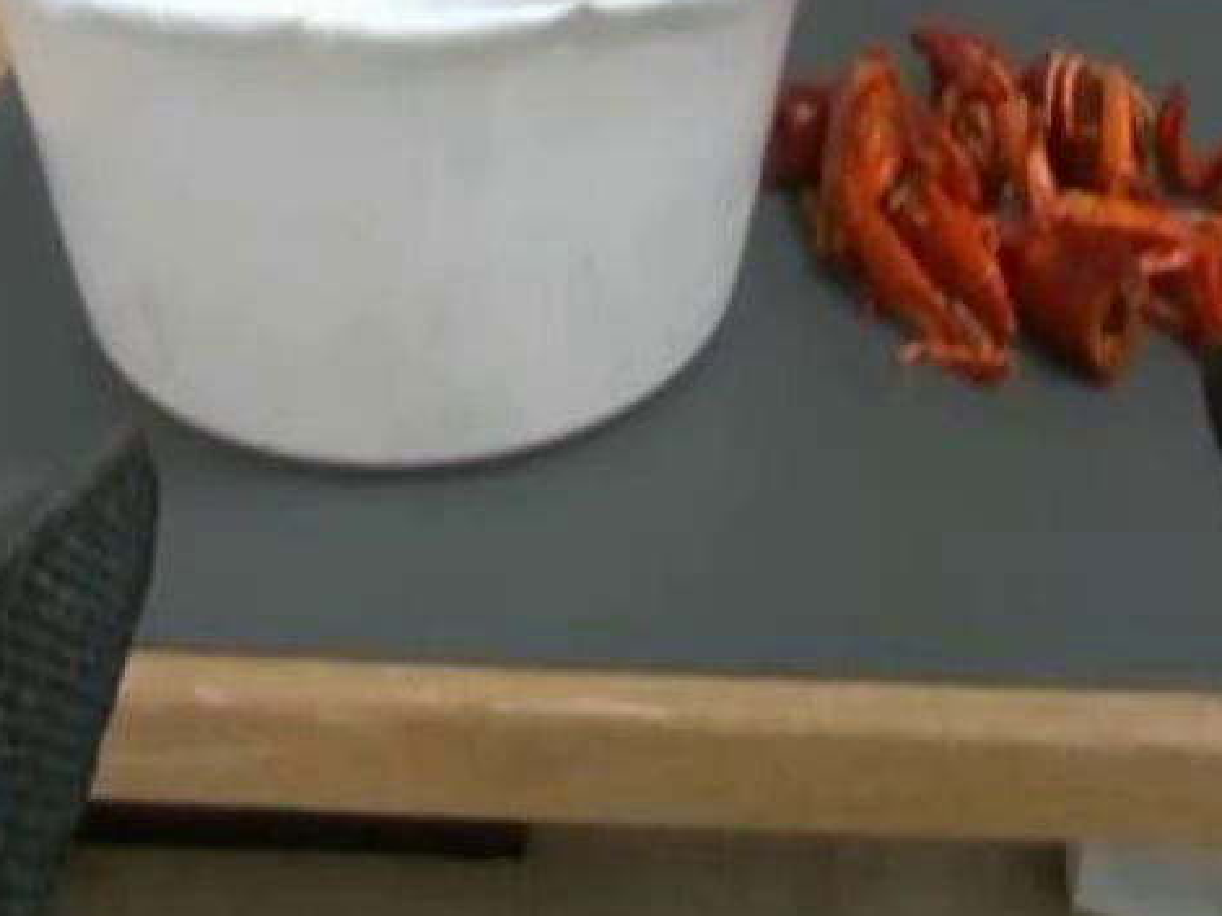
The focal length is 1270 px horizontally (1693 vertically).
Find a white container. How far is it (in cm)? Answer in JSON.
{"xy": [304, 60], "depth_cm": 25.3}
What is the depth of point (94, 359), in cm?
33.8
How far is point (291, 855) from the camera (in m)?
1.171
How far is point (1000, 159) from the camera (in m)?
0.397
